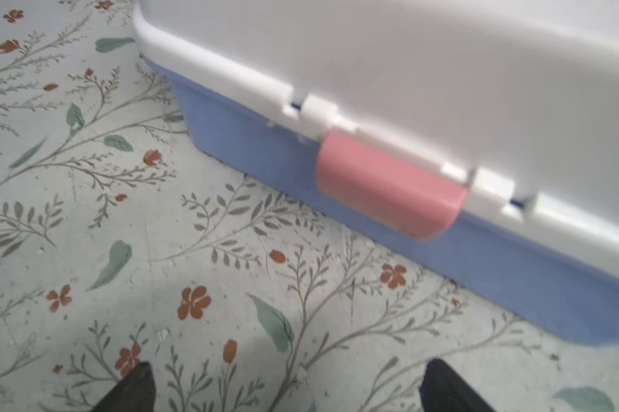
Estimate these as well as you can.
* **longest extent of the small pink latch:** 4.7 cm
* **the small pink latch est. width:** 2.3 cm
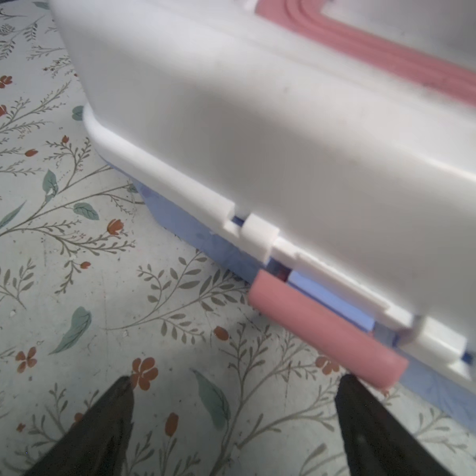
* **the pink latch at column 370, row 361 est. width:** 1.2 cm
